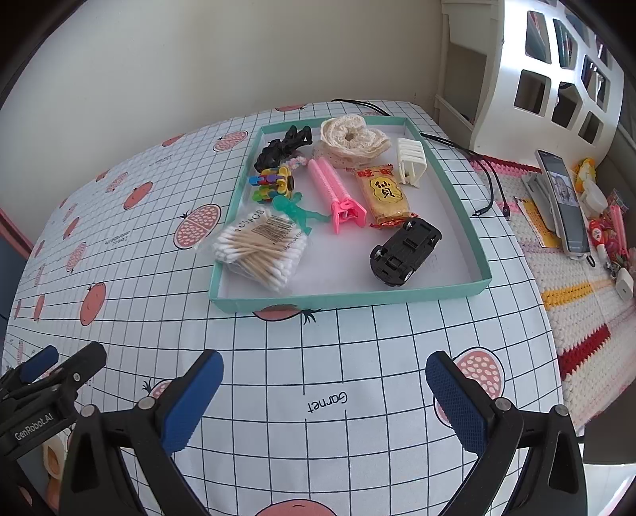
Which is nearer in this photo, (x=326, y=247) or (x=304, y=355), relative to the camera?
(x=304, y=355)

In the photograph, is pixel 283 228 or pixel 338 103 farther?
pixel 338 103

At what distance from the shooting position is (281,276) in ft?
0.593

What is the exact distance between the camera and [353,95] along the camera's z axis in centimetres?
45.7

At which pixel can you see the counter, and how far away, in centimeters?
(318,349), 18.3 centimeters

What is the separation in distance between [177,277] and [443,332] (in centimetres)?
26.4

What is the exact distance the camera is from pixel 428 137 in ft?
1.034

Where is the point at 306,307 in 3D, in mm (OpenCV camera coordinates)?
(-13, 22, 194)

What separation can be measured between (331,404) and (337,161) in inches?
10.13

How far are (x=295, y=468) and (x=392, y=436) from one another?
74 millimetres

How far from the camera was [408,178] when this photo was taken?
0.771 feet

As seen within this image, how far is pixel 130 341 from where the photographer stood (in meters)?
0.197

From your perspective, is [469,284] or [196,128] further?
[196,128]

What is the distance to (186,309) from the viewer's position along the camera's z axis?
21.1 centimetres

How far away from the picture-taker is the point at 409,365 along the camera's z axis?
169 millimetres

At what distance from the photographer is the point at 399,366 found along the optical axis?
0.170 m

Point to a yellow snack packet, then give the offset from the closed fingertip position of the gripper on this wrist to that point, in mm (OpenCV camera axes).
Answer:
(383, 195), offset (56, -117, 87)

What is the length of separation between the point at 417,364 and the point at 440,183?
0.649ft

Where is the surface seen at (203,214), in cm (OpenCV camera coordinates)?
(-14.9, -8.2, 27.3)
